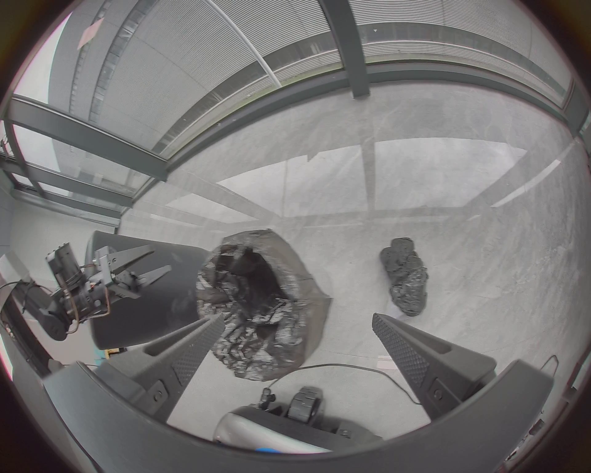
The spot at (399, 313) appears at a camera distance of 320mm.
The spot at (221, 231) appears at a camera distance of 631mm.
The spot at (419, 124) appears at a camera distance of 346mm.
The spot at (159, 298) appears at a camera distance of 321mm.
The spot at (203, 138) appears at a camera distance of 804mm.
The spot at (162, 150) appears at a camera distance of 922mm.
